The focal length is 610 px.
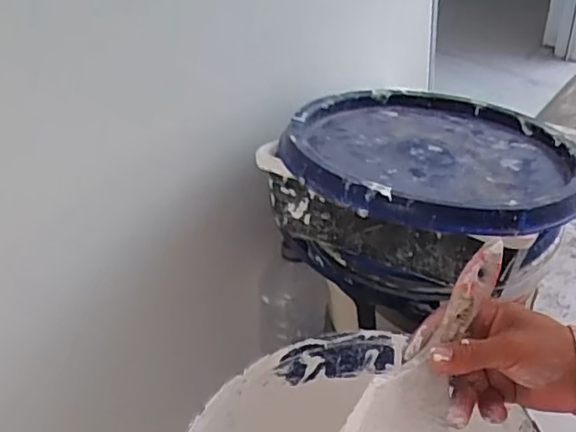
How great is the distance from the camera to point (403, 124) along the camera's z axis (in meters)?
0.693

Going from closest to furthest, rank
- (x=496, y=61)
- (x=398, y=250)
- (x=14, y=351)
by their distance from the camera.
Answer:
(x=398, y=250)
(x=14, y=351)
(x=496, y=61)

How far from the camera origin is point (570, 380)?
383 millimetres

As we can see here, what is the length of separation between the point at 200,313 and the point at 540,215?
489 millimetres

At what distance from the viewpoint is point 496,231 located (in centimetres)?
49.1

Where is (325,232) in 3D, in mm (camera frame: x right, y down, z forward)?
(40, 18, 623)

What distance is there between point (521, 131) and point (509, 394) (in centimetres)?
36.1

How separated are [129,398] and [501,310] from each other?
0.602 m

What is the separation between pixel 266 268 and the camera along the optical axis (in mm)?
809

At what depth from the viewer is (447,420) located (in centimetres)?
40.3

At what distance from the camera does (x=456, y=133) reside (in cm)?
67.7

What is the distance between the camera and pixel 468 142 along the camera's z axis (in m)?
0.658

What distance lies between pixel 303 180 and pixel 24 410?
1.718 ft

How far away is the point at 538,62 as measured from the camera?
62.26 inches

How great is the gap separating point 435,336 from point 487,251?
71 millimetres

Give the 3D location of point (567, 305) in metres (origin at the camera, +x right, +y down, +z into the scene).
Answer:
(0.500, 0.157, 1.022)

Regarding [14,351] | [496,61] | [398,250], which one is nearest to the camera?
[398,250]

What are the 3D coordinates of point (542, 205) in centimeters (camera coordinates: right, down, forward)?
(22.0, -1.1, 50.8)

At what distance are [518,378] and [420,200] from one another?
0.171 meters

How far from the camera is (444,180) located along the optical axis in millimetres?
577

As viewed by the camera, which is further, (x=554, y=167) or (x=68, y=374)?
(x=68, y=374)

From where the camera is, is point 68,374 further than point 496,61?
No
